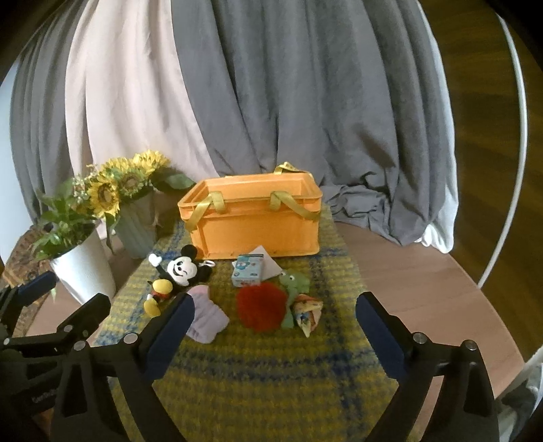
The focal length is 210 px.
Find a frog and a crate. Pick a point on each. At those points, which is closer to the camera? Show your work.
Frog: at (293, 282), depth ≈ 34.3 cm
Crate: at (254, 217), depth ≈ 41.4 cm
Comparison: 34.3 < 41.4
Answer: frog
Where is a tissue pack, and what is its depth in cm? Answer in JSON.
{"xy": [248, 270], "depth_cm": 37.9}
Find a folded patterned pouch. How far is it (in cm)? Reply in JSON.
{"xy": [306, 311], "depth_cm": 29.4}
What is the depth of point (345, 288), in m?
0.365
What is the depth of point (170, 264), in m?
0.369
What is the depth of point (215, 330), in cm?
27.4
